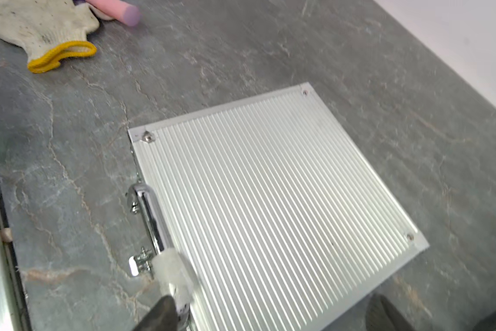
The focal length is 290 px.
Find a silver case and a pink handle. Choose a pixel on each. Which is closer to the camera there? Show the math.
Silver case: pixel (270, 212), depth ~ 31.2 cm
Pink handle: pixel (105, 3), depth ~ 39.2 cm
Comparison: 31.2 < 39.2
Answer: silver case
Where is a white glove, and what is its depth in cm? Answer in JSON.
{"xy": [32, 12], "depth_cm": 37.4}
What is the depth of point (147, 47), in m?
0.406
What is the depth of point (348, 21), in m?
0.593
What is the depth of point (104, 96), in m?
0.343
